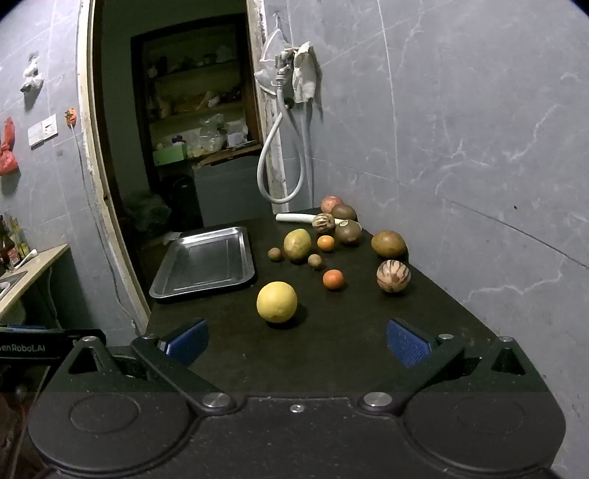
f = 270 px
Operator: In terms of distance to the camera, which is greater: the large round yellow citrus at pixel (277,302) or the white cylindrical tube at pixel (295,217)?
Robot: white cylindrical tube
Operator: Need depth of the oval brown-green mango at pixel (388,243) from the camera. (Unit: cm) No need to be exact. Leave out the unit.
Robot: 51
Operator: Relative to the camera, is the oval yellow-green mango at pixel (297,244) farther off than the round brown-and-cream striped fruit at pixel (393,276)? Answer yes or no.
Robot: yes
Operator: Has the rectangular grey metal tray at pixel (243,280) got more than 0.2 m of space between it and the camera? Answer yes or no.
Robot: yes
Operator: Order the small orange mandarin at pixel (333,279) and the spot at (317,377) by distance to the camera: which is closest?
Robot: spot at (317,377)
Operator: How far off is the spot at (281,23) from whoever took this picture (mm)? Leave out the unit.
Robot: 845
